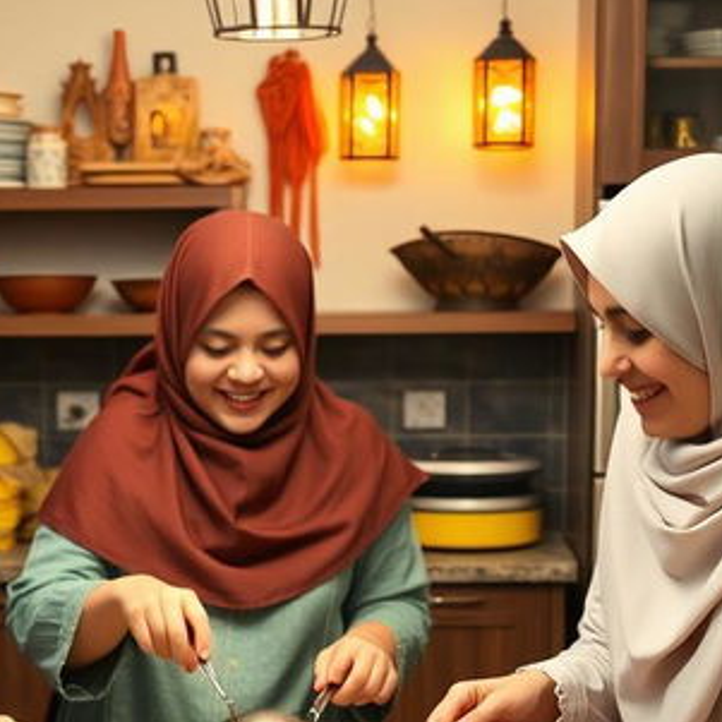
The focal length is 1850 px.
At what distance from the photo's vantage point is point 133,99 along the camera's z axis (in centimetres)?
450

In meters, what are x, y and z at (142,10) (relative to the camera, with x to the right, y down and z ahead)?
(-0.54, -0.85, 4.58)

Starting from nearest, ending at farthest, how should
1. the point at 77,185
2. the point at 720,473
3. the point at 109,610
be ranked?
the point at 720,473
the point at 109,610
the point at 77,185

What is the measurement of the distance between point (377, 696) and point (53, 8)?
269 cm

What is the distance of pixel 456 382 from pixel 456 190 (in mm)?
476

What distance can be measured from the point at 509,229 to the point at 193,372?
6.48ft

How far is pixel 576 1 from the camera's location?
455cm

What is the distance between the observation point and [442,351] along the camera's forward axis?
4675 mm

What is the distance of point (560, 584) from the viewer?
4.09 metres

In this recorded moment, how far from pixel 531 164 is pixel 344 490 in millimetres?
1936

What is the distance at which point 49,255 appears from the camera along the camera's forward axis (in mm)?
4611

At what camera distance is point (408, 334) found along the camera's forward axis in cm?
461

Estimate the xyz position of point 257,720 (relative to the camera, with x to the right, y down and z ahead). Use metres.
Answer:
(-0.11, 0.39, 1.96)

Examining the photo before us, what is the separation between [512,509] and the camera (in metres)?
4.24

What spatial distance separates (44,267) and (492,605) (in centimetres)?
143

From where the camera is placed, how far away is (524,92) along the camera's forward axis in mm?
4441

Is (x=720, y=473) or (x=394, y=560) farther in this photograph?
(x=394, y=560)

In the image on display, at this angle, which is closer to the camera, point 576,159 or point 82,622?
point 82,622

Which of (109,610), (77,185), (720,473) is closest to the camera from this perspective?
(720,473)

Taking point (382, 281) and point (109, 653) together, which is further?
point (382, 281)

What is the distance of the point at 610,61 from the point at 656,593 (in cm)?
229

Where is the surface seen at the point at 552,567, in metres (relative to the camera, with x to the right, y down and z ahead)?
(0.42, 0.45, 4.08)

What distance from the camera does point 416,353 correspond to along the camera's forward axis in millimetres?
4671
